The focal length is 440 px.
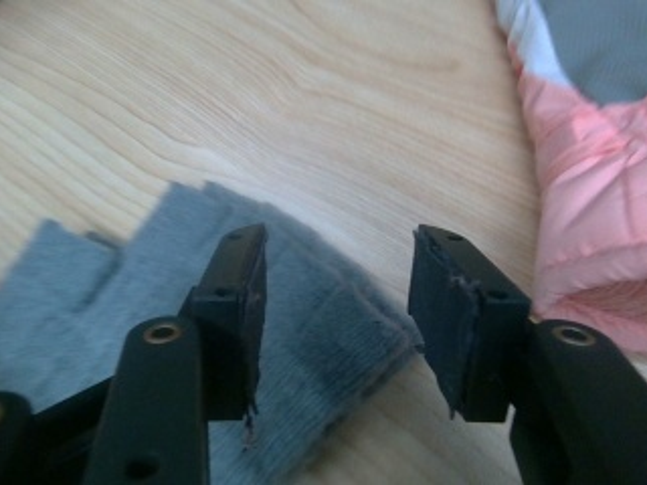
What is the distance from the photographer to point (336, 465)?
0.413 ft

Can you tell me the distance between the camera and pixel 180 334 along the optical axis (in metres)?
0.067

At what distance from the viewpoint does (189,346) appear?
6.4cm

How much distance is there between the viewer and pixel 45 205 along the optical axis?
169mm

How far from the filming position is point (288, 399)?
0.100m

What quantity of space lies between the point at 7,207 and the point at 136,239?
0.073 meters

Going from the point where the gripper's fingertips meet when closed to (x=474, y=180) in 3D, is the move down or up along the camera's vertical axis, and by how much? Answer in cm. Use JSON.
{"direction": "up", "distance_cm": 2.9}

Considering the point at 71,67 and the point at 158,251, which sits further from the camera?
the point at 71,67

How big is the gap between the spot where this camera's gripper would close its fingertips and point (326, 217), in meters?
0.051

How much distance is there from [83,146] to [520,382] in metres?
0.185

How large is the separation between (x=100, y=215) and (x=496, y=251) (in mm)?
147

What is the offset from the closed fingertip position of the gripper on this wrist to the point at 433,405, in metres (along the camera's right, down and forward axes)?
(0.031, 0.042, 0.020)

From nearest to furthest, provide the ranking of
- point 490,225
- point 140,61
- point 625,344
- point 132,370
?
1. point 132,370
2. point 625,344
3. point 490,225
4. point 140,61

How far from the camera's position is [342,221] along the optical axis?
160mm

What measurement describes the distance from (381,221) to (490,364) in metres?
0.091

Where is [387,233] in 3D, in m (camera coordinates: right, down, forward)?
(0.022, -0.003, 0.158)

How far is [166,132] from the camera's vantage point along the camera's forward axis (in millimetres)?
183

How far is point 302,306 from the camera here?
0.114 metres

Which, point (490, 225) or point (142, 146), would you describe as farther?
point (142, 146)

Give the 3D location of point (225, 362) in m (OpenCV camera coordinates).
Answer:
(-0.016, 0.020, 0.071)

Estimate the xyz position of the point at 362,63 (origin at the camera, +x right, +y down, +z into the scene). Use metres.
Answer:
(0.017, -0.079, 0.195)

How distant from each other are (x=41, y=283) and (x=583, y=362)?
14.8 cm

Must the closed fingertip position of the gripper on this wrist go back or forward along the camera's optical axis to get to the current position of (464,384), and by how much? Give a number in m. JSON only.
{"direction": "back", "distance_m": 0.038}

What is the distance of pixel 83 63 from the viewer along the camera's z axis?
0.669 ft

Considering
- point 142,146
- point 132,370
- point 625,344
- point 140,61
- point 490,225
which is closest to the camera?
point 132,370

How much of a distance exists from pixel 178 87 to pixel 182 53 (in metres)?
0.022
